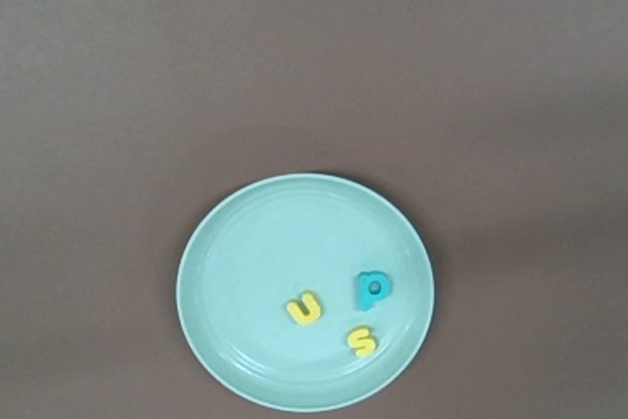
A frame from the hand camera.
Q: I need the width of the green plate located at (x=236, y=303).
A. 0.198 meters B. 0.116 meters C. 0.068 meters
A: A. 0.198 meters
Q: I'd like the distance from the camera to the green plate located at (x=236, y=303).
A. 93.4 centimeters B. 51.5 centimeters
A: B. 51.5 centimeters
